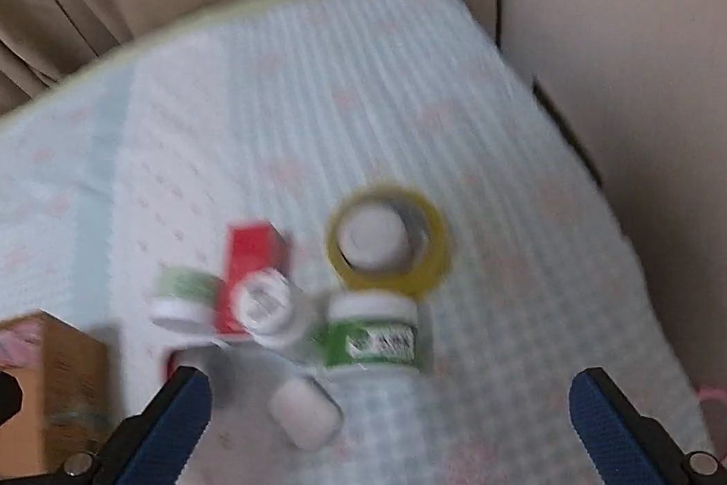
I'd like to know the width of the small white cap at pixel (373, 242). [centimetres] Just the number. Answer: 5.3
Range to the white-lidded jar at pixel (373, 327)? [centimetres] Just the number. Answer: 26.0
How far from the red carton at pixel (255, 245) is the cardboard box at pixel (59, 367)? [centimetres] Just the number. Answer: 20.2
